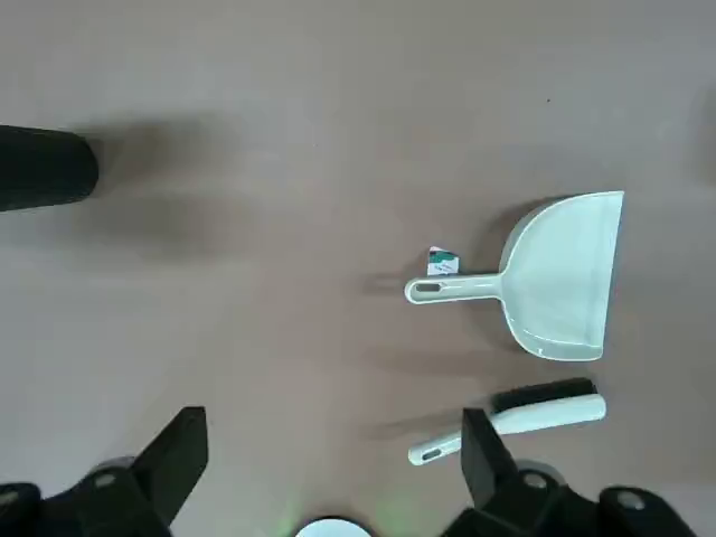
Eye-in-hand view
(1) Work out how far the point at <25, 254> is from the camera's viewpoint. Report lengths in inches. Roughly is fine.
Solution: About 25 in.
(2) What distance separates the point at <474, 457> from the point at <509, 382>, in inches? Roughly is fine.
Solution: About 22 in.
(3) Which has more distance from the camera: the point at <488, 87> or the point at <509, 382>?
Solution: The point at <509, 382>.
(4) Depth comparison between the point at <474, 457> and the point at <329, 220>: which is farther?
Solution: The point at <329, 220>.
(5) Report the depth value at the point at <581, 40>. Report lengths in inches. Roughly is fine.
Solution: About 21 in.
